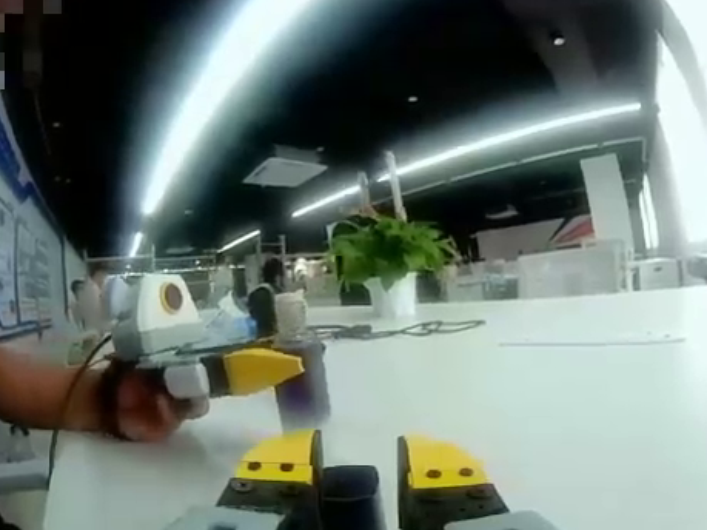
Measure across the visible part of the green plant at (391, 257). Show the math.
Physical size: about 20.4 cm
Edge pixels: (388, 289), (396, 220)
Size in pixels = sqrt((396 - 388)^2 + (289 - 220)^2) = 69 px
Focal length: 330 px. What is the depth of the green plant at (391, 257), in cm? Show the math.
Distance = focal length * physical size / size in pixels = 330 * 20.4 / 69 = 97.6 cm
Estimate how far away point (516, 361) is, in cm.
38.6
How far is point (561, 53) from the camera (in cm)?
215.1
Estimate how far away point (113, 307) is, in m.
0.207
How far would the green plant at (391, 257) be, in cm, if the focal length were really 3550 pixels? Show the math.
Distance = focal length * physical size / size in pixels = 3550 * 20.4 / 69 = 1049.6 cm
